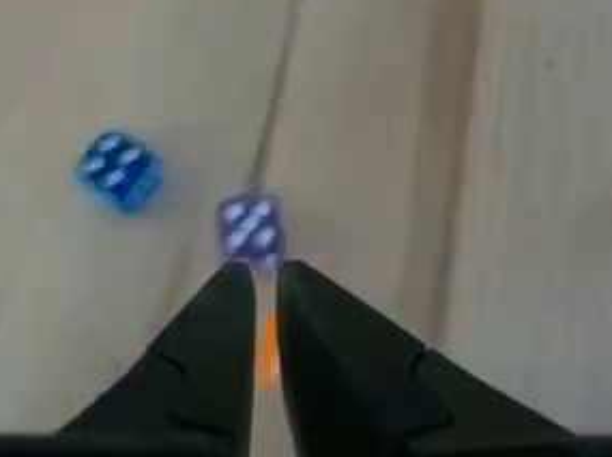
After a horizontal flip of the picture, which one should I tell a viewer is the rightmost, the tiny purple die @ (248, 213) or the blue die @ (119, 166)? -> The blue die.
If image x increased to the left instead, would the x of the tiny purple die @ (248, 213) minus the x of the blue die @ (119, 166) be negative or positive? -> Negative.
